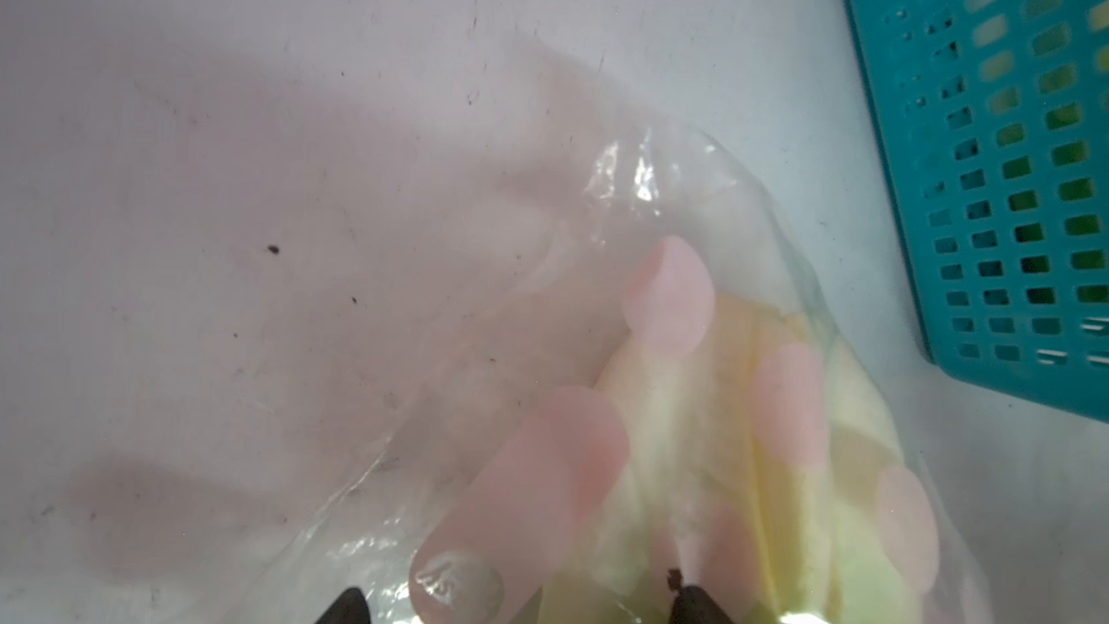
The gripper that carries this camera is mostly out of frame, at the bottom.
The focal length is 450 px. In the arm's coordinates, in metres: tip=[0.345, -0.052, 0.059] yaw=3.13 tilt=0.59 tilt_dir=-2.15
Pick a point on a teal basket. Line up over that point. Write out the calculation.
Teal basket: pixel (1005, 64)
Where the gripper would land: (469, 541)
Gap right in the picture: about 0.164 m
Gap up in the picture: about 0.143 m
Picture right, in the arm's axes = (cos(yaw), sin(yaw)) = (cos(3.13), sin(3.13)) = (-1.000, 0.012)
Picture up, in the arm's axes = (-sin(yaw), cos(yaw)) = (-0.012, -1.000)
Move = gap right * picture right + gap up * picture up = 0.164 * (-1.000, 0.012) + 0.143 * (-0.012, -1.000) = (-0.166, -0.141) m
New position = tip + move = (0.345, -0.052) + (-0.166, -0.141) = (0.179, -0.193) m
Length of the move = sqrt((-0.166)^2 + (-0.141)^2) = 0.218 m
Already lined up (within 0.02 m)? 0.218 >= 0.02, so no
